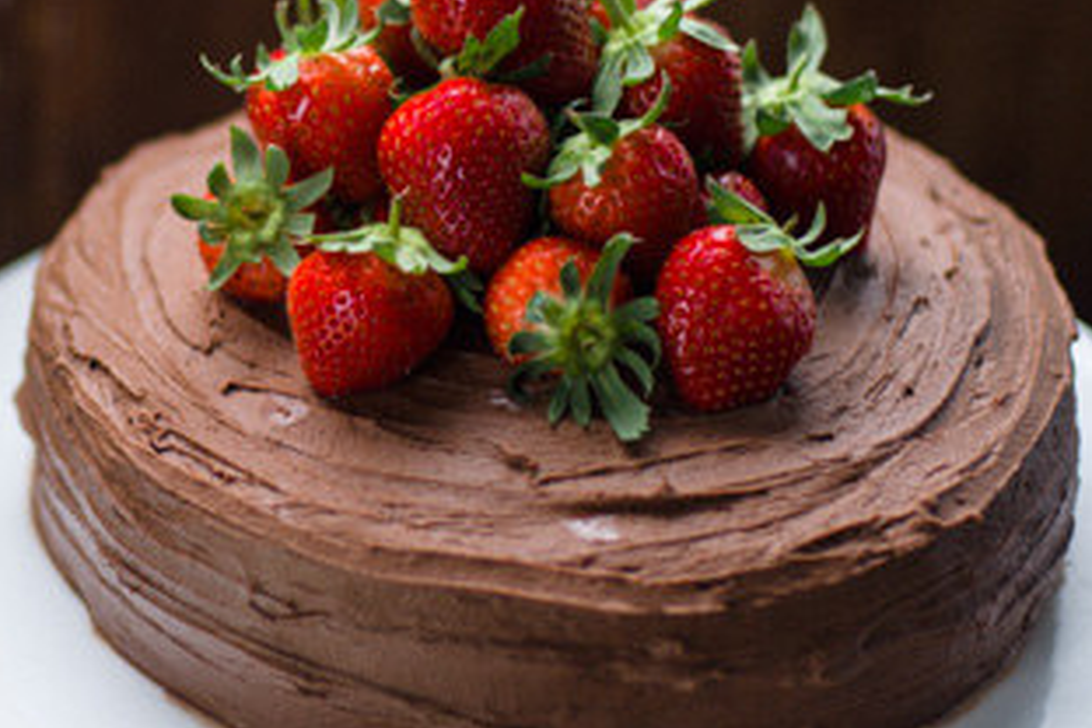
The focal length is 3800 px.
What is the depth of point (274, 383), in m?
0.81
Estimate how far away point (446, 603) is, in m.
0.76
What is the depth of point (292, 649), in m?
0.78
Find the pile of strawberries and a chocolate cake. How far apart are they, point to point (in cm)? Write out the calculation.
Pile of strawberries: at (537, 166), depth ≈ 80.1 cm
Chocolate cake: at (544, 523), depth ≈ 76.6 cm
Difference in the image plane ≈ 7.2 cm
Depth difference = 80.1 - 76.6 = 3.5 cm
Straight-line distance = √(difference in the image plane² + depth difference²) = √(7.2² + 3.5²) = 8.0 cm
